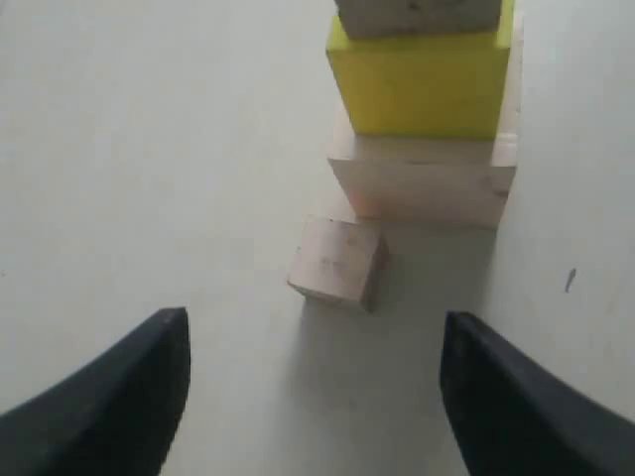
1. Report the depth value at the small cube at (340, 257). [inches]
About 9.5 in.
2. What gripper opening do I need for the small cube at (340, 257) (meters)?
About 0.043 m.
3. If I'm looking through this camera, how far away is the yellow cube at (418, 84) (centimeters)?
About 17.5 cm.
